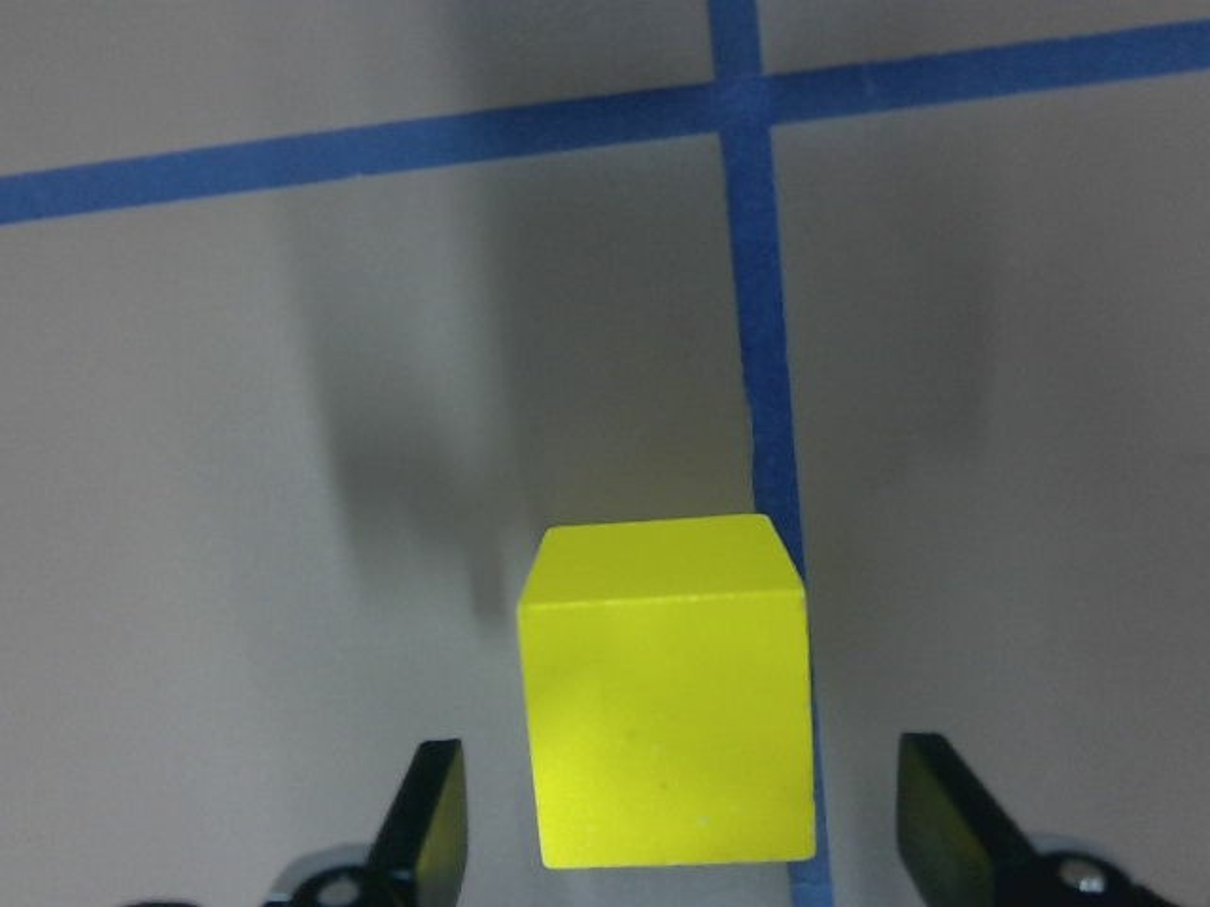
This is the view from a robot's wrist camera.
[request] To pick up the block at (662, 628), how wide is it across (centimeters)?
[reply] about 4.9 cm
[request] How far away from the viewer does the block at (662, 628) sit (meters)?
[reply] about 0.150 m
